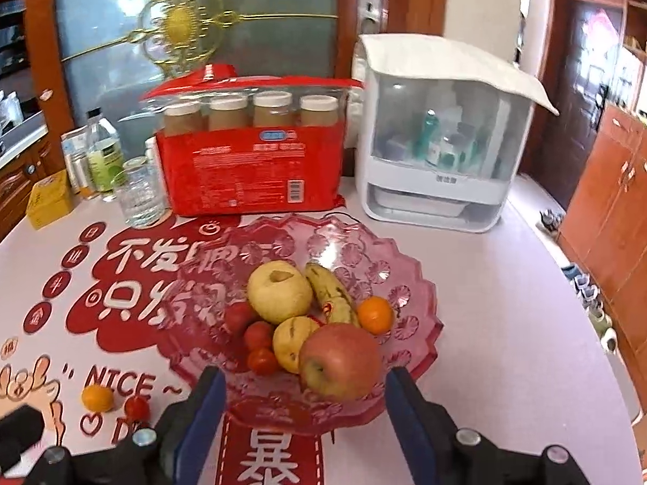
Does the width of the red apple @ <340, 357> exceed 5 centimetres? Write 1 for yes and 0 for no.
1
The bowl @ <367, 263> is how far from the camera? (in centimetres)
Maybe 38.4 centimetres.
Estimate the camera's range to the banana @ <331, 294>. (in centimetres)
I'd estimate 34.4 centimetres.
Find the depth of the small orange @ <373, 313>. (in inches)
Close to 12.4 inches.
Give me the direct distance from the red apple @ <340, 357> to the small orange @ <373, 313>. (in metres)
About 0.083 metres.
